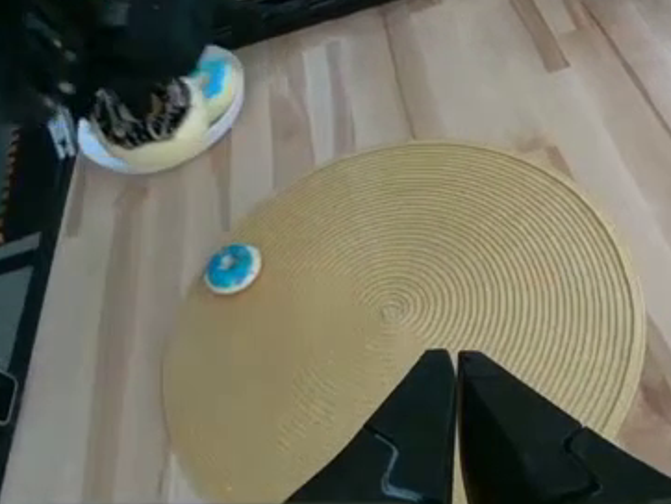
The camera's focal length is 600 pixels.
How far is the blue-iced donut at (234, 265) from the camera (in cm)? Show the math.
True span ≈ 5.0 cm
Opposite edges: (205, 282), (258, 256)
Span in pixels = √((258 - 205)² + (282 - 256)²) = 59 px
Depth = focal length × true span / span in pixels = 600 × 5.0 / 59 = 50.8 cm
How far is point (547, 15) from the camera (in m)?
0.64
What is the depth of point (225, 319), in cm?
49.7
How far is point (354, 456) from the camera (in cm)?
6.8
